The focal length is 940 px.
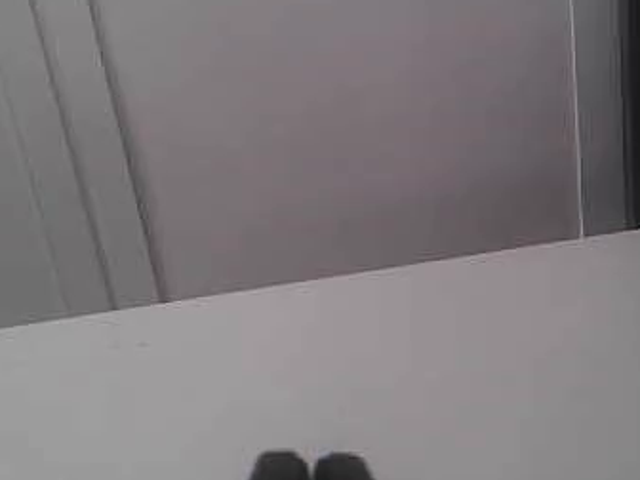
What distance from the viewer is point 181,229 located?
949 mm

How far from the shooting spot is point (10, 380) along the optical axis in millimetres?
678

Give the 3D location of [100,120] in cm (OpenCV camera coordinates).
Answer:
(-21.2, -11.4, 90.3)

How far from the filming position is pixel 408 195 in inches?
36.44

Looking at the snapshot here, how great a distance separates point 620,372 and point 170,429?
10.78 inches

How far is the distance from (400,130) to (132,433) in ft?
1.43

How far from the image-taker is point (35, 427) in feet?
1.99

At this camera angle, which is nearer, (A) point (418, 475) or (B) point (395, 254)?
(A) point (418, 475)

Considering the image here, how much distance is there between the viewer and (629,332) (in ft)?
1.97

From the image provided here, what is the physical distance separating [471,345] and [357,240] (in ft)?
1.10

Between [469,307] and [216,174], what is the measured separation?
342mm

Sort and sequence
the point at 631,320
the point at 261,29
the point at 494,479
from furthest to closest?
the point at 261,29 > the point at 631,320 > the point at 494,479

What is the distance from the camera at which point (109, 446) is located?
57.1 cm

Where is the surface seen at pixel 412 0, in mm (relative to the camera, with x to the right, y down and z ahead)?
(84, -217, 863)

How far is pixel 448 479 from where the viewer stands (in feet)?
1.57

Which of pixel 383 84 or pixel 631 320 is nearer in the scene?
pixel 631 320

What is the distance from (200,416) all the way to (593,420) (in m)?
0.24

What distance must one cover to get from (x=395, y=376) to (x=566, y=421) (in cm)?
12.3

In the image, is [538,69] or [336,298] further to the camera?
[538,69]

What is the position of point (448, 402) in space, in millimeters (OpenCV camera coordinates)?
(76, 97, 555)

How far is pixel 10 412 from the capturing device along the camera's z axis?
0.63 m

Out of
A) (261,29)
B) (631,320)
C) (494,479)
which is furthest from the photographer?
(261,29)

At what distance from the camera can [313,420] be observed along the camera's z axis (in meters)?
0.57
